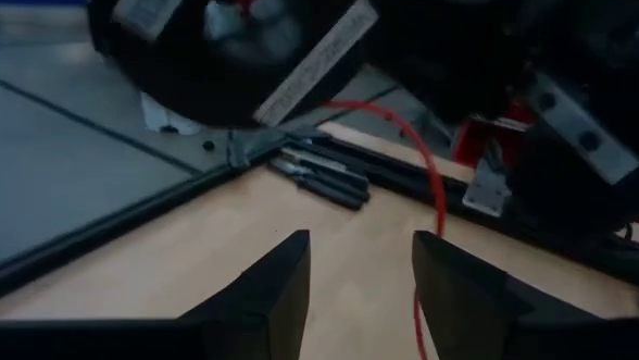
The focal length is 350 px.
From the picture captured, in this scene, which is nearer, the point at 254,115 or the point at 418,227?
the point at 254,115

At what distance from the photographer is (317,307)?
1.008 feet

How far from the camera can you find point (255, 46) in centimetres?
9.2

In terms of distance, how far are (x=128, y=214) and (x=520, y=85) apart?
36.2 cm

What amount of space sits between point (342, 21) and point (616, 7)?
0.096 meters

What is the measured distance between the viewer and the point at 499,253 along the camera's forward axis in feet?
1.321

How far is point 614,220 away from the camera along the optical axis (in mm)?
105

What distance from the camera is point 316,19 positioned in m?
0.088

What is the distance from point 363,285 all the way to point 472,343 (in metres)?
0.276

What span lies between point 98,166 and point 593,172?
2.199m

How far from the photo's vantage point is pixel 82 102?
8.762ft

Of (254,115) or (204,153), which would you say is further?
(204,153)

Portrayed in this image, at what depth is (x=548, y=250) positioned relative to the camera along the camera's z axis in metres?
0.418

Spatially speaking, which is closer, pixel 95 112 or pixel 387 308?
pixel 387 308

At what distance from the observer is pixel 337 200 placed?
1.498 ft

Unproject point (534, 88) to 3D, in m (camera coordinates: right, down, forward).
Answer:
(0.078, -0.033, 0.125)

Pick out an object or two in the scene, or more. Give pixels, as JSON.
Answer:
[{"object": "red wire", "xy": [438, 193]}]

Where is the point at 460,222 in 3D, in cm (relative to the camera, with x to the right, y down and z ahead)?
(18.4, 5.5, 45.2)
